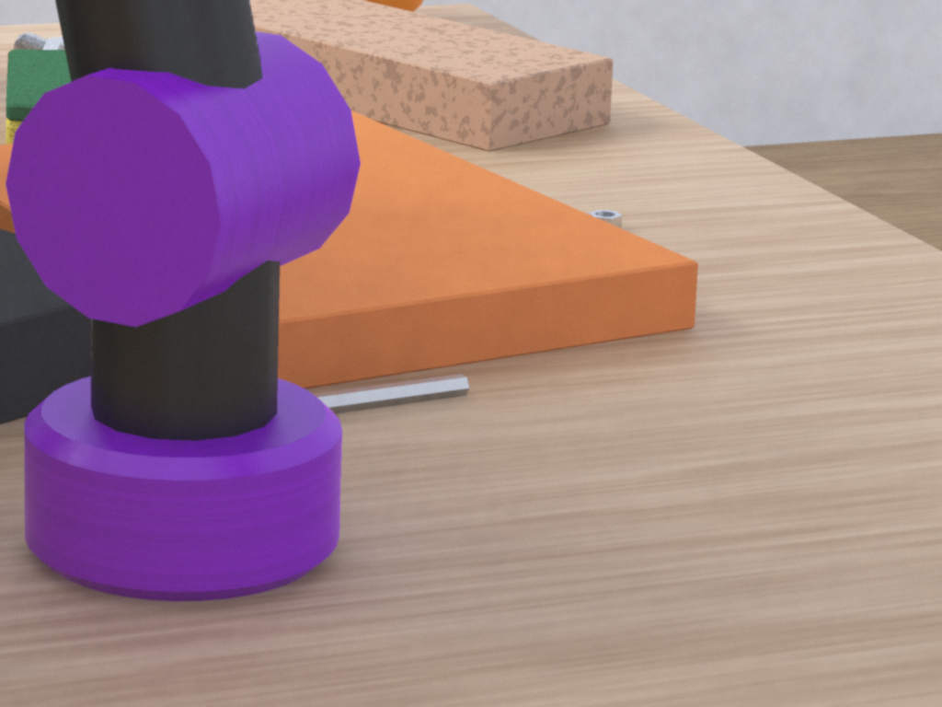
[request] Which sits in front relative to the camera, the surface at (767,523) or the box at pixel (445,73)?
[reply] the surface at (767,523)
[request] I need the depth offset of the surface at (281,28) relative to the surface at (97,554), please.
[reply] 479 mm
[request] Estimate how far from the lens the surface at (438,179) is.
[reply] 1032 mm
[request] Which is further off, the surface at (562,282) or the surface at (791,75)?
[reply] the surface at (791,75)
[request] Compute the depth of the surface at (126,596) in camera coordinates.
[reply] 745 mm
